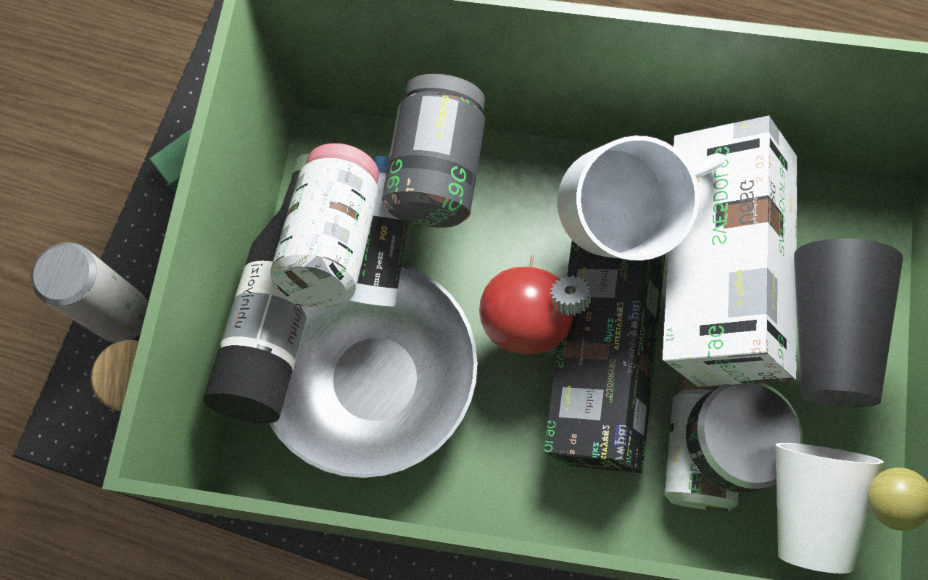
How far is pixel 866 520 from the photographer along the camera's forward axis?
2.378 ft

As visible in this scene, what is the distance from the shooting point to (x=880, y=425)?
34.22 inches

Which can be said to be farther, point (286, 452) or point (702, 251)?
point (286, 452)

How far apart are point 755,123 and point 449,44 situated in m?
0.251

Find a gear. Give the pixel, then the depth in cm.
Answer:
(570, 295), 77.6 cm

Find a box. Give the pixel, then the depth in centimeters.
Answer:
(607, 365), 81.6 centimeters

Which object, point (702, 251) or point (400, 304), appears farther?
point (400, 304)

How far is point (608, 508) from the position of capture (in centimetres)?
85.9

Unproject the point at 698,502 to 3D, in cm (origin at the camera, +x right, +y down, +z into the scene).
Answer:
(18.7, 16.9, 80.5)

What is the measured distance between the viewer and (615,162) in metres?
0.819

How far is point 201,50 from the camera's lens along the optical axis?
1005 mm

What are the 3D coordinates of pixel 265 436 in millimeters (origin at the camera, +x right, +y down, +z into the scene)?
(-175, 129, 889)

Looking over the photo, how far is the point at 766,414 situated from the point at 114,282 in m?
0.540

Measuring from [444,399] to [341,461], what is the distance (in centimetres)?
10.3

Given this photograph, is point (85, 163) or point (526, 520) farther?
point (85, 163)

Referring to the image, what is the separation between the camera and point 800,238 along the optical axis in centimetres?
92.0

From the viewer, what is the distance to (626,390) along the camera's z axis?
0.803 meters

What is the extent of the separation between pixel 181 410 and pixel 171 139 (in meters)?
0.323

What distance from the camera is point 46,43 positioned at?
174.1 centimetres
